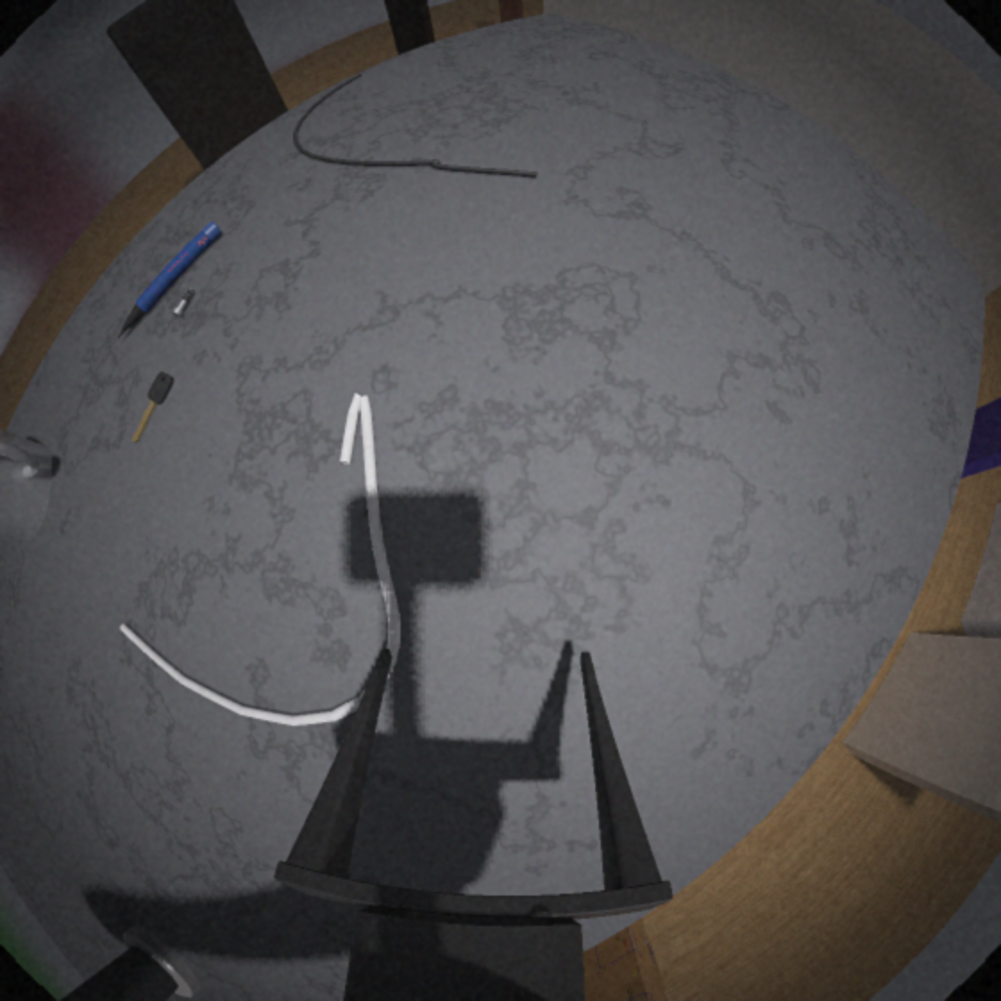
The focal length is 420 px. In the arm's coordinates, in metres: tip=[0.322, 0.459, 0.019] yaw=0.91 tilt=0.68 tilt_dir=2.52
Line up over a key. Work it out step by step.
Key: at (156, 399)
Going straight down, the gripper lands at: (488, 648)
Error right in the image ≈ -0.218 m
Error up in the image ≈ 0.132 m
Image right, in the arm's axes = (cos(yaw), sin(yaw)) = (cos(0.91), sin(0.91)) = (0.614, 0.790)
Image up, in the arm's axes = (-sin(yaw), cos(yaw)) = (-0.790, 0.614)
Move = error right × image right + error up × image up = -0.218 × (0.614, 0.790) + 0.132 × (-0.790, 0.614) = (-0.238, -0.091) m
New position = tip + move = (0.322, 0.459) + (-0.238, -0.091) = (0.084, 0.368) m
Distance to move = √((-0.238)² + (-0.091)²) = 0.255 m
Lined up already (within 0.02 m)? 0.255 ≥ 0.02, so no
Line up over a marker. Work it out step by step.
Marker: at (172, 272)
Going straight down, the gripper lands at: (488, 648)
Error right in the image ≈ -0.244 m
Error up in the image ≈ 0.241 m
Image right, in the arm's axes = (cos(yaw), sin(yaw)) = (cos(0.91), sin(0.91)) = (0.614, 0.790)
Image up, in the arm's axes = (-sin(yaw), cos(yaw)) = (-0.790, 0.614)
Move = error right × image right + error up × image up = -0.244 × (0.614, 0.790) + 0.241 × (-0.790, 0.614) = (-0.340, -0.045) m
New position = tip + move = (0.322, 0.459) + (-0.340, -0.045) = (-0.018, 0.414) m
Distance to move = √((-0.340)² + (-0.045)²) = 0.343 m
Lined up already (within 0.02 m)? 0.343 ≥ 0.02, so no
